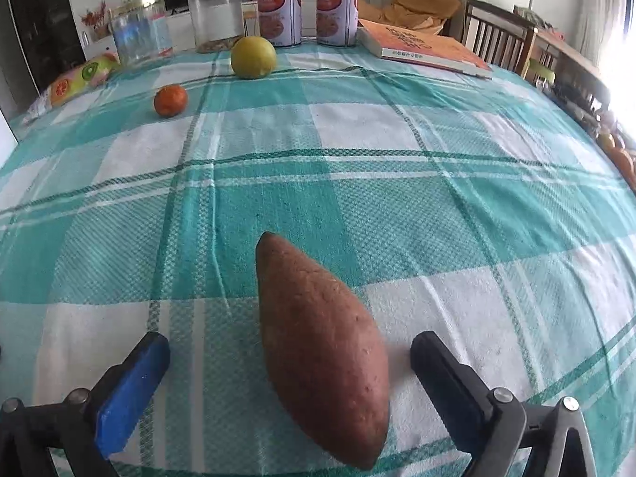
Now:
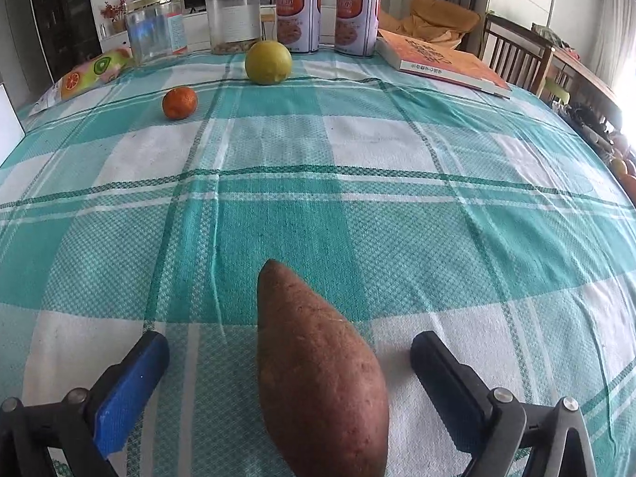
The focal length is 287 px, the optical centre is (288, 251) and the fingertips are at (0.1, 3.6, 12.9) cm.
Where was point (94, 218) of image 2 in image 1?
[95, 212]
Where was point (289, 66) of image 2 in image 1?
[274, 60]
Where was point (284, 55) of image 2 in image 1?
[268, 50]
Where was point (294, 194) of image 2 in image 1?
[285, 176]
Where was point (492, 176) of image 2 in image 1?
[475, 151]
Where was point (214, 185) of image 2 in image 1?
[209, 173]
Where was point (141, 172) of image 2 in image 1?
[138, 167]
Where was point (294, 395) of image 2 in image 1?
[295, 346]
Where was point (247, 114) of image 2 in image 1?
[236, 106]
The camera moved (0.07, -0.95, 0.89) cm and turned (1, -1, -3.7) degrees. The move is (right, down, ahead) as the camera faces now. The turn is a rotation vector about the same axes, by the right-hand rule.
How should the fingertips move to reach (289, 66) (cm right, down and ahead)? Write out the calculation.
Same point in image 1: (274, 60)
Lens distortion: too large to triangulate
Depth by eye ≈ 24.9 cm
Right of the camera ≈ 0.1 cm
Down from the camera ≈ -19.0 cm
Offset = (right, down, depth) − fingertips = (0.1, -19.0, 24.9) − (0.1, 3.6, 12.9) = (0.0, -22.6, 12.0) cm
Would closing now pinch that exact spot? no
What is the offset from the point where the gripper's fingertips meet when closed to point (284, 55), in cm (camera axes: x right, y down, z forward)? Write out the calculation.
Same point in image 1: (268, 50)
Lens distortion: too large to triangulate
Depth by eye ≈ 23.8 cm
Right of the camera ≈ -0.4 cm
Down from the camera ≈ -19.6 cm
Offset = (right, down, depth) − fingertips = (-0.4, -19.6, 23.8) − (0.1, 3.6, 12.9) = (-0.5, -23.2, 10.9) cm
Would closing now pinch that exact spot? no
